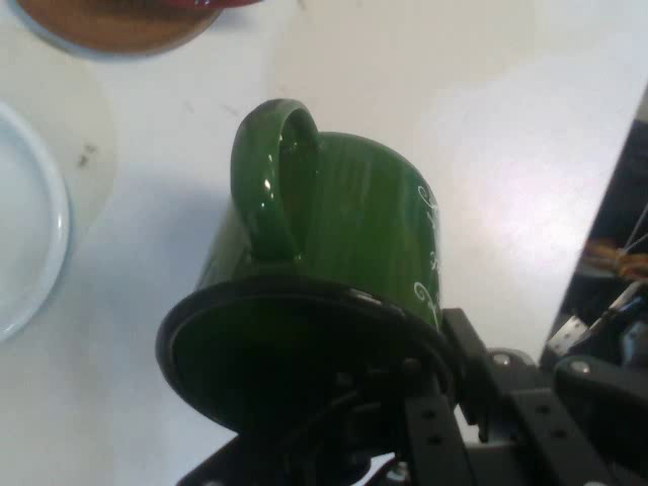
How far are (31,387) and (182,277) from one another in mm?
106

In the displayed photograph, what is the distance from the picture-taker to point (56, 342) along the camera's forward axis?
0.355 m

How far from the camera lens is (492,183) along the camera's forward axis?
35.8 centimetres

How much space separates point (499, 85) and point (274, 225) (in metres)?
0.262

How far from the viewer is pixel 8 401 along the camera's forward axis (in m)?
0.356

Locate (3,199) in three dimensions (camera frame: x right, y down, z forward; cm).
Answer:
(-18.0, -2.4, 34.6)

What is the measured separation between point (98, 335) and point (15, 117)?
0.417ft

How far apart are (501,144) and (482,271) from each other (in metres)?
0.075

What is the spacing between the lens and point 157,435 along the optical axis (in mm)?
358

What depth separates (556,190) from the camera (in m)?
0.359

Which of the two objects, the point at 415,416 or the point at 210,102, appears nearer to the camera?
the point at 415,416

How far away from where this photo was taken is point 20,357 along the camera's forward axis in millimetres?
355

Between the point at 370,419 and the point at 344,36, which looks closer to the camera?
the point at 370,419

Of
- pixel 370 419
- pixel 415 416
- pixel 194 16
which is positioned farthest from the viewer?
pixel 194 16

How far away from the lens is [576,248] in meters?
0.360

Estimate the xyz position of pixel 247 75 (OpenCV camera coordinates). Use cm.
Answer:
(-4.5, -9.7, 35.5)

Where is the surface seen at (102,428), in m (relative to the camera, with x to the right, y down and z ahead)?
(-0.128, 0.108, 0.357)

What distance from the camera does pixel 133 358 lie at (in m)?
0.356

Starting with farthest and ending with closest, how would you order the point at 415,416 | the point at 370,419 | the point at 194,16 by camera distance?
the point at 194,16, the point at 370,419, the point at 415,416

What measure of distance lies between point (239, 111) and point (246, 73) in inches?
0.89

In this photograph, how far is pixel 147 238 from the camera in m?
0.355

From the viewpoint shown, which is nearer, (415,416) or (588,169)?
(415,416)

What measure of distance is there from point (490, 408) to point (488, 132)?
25.6 cm
